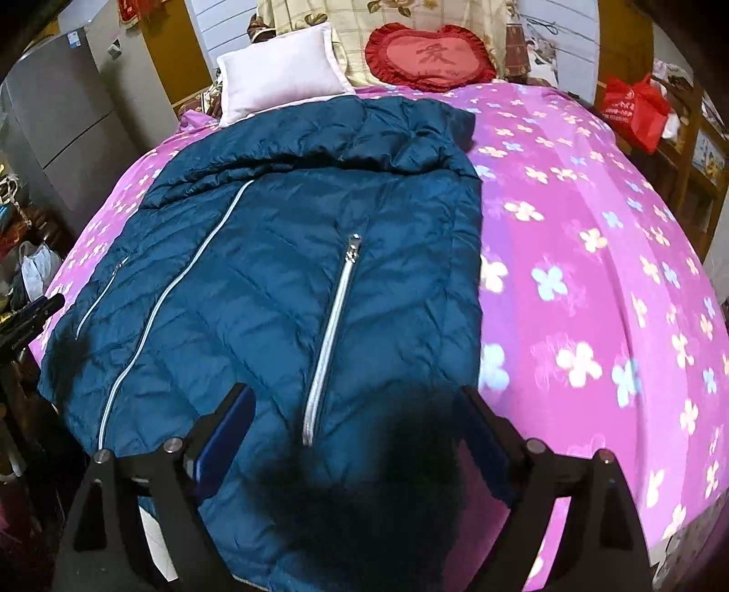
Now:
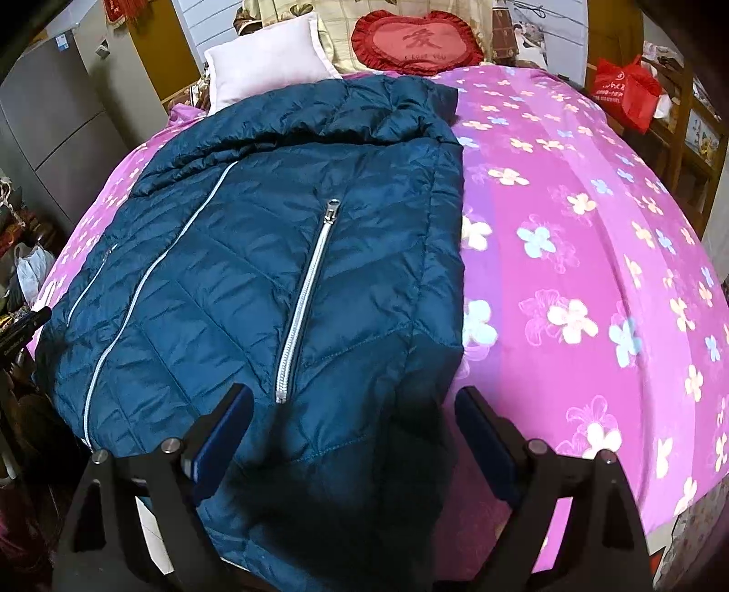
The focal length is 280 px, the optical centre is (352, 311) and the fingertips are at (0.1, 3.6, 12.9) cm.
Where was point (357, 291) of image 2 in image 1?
[381, 338]
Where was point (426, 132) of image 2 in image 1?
[445, 163]
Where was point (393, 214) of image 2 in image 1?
[415, 256]
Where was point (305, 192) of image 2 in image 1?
[326, 224]
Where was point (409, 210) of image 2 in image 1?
[431, 253]
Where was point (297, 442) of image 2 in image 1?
[325, 481]
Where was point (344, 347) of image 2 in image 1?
[369, 395]
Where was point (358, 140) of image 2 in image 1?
[377, 168]
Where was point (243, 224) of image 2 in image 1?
[263, 255]
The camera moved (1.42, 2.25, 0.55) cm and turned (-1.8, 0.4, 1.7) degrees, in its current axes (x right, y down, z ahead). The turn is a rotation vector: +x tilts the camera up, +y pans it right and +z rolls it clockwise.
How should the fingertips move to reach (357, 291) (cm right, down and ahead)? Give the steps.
Match in image 1: (381, 338)
Lens distortion: small
With the camera's turn undone = (381, 338) rotated by (1.8, -0.4, -1.7) degrees = (380, 328)
Shift in y = 328 - 291 = 37 px
Pixels from centre = 328 - 311 = 17 px
Depth = (focal length * move down - pixels from centre * move ahead) / shift = (280 * 2.25 - 17 * 0.55) / 37 = (630 - 9.35) / 37 = 620.65 / 37 = 16.8 cm
Right of the camera = (x - centre x) * depth / focal length = (357 - 352) * 16.8 / 280 = 0.3 cm
Down from the camera = (y - centre y) * depth / focal length = (291 - 311) * 16.8 / 280 = -1.2 cm
Offset = (right, down, depth) - fingertips = (0.3, -1.2, 16.8) - (0.1, 3.6, 12.9) = (0.2, -4.8, 3.9) cm
Would the fingertips close on that exact spot? no
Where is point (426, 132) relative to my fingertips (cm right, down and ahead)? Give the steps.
Match in image 1: (445, 163)
Lens distortion: too large to triangulate
Depth by eye: about 24.2 cm
Right of the camera: about 7.8 cm
Down from the camera: about -18.8 cm
Offset = (right, down, depth) - fingertips = (7.8, -18.8, 24.2) - (0.1, 3.6, 12.9) = (7.7, -22.4, 11.3) cm
Would the fingertips close on that exact spot? no
